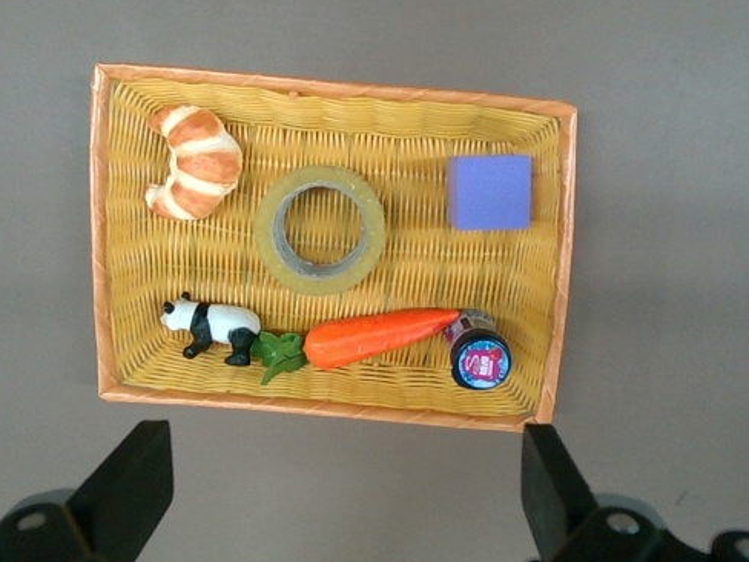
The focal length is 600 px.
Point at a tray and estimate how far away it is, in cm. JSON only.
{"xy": [390, 134], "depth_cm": 53.9}
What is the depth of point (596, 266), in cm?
56.2
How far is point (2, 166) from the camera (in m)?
0.542
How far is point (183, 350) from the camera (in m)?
0.544
